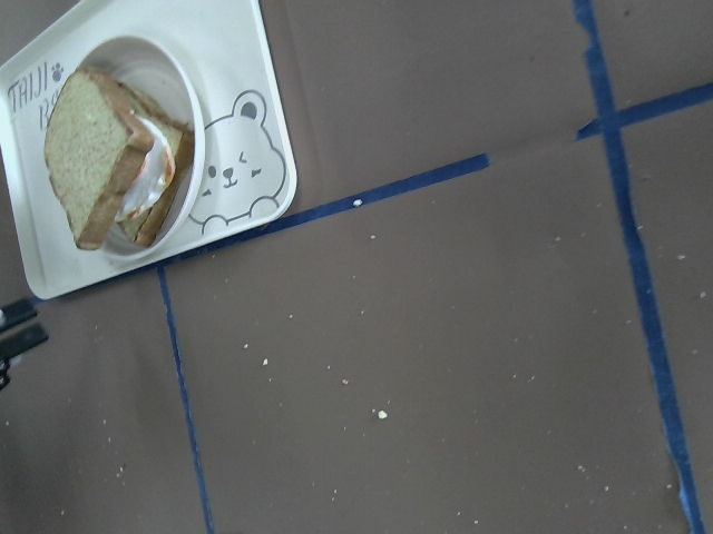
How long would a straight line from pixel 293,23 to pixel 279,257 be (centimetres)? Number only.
18.4
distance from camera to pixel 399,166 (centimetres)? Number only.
36.7
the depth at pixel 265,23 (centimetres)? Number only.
41.5
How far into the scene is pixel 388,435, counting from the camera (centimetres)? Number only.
38.5
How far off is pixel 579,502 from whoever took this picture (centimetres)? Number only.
32.3
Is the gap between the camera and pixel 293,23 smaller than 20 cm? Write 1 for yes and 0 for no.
0
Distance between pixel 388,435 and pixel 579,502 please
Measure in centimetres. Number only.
13.4
